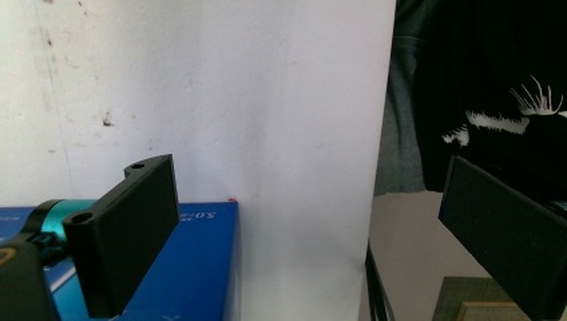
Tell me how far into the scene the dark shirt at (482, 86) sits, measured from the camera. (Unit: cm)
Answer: 33
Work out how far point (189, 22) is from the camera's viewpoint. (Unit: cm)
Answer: 25
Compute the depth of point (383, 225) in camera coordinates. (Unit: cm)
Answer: 114
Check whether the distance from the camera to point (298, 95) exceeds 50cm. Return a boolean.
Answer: false
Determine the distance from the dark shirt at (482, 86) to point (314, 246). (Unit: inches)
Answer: 11
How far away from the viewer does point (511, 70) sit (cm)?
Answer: 30
